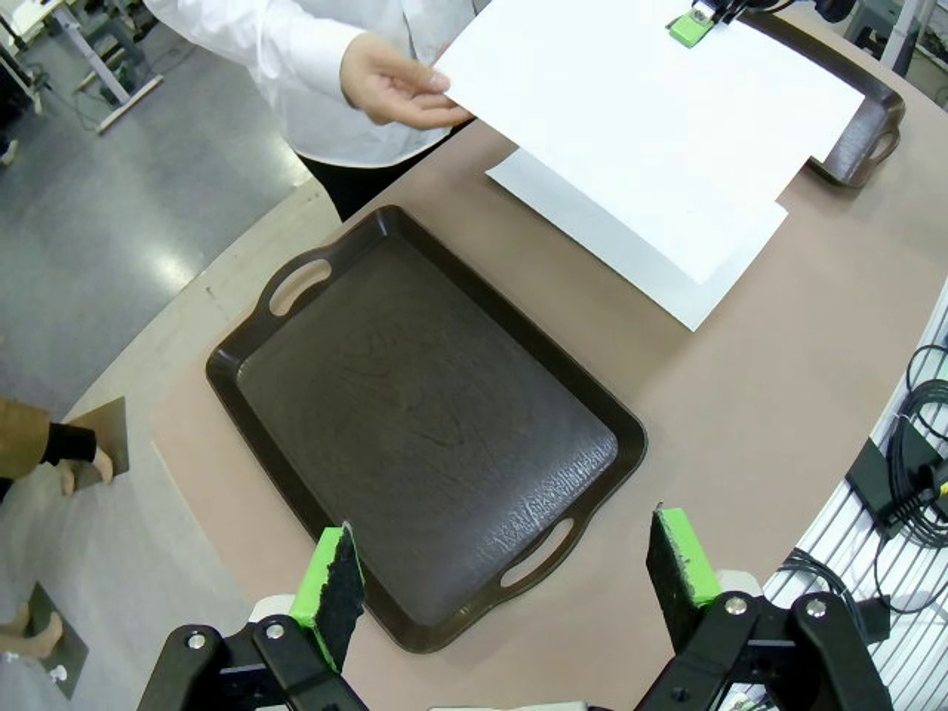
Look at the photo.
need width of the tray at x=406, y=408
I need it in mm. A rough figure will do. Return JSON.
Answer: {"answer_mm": 290}
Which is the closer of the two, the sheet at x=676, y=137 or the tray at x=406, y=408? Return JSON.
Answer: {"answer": "sheet"}
